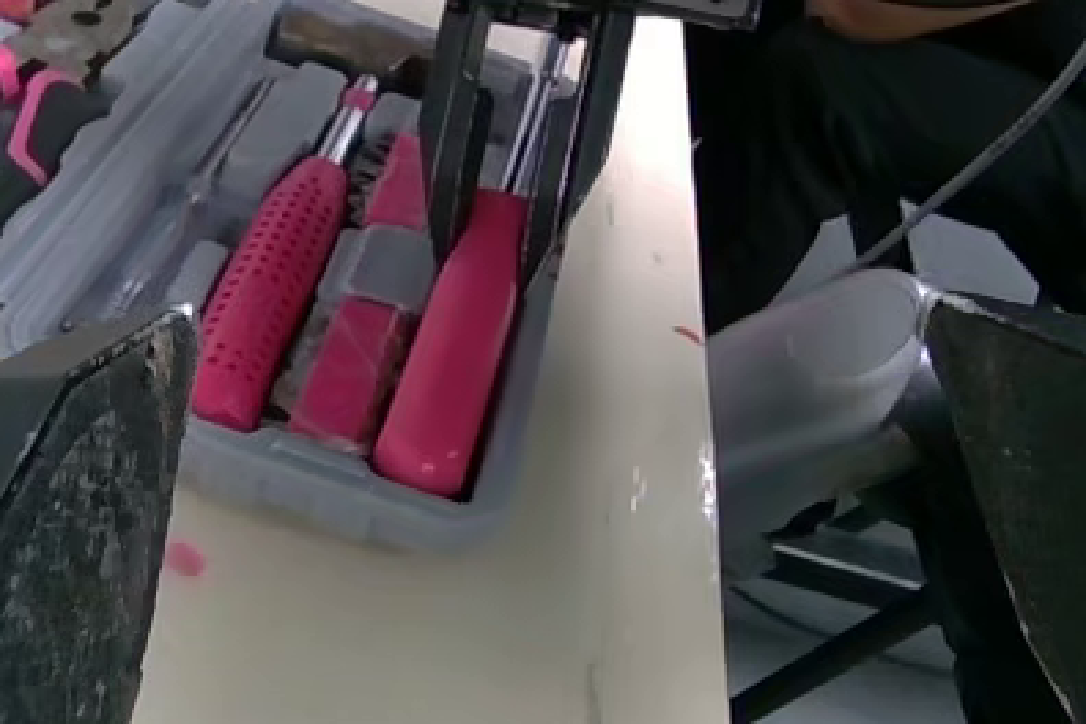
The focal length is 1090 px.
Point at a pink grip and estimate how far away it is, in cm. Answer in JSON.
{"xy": [426, 445], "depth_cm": 24.0}
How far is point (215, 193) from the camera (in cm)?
29.3
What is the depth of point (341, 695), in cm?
21.3
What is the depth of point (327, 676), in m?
0.215
